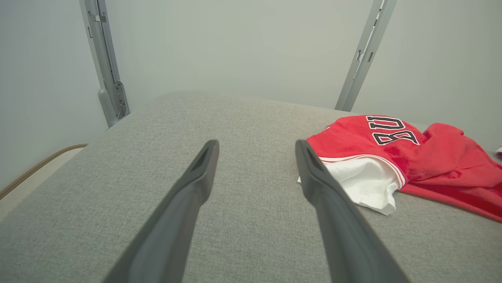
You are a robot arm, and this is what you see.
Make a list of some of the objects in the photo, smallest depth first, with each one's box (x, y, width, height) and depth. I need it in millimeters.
- white cloth: [322, 155, 82, 60]; 262 mm
- red jersey: [307, 116, 195, 106]; 266 mm

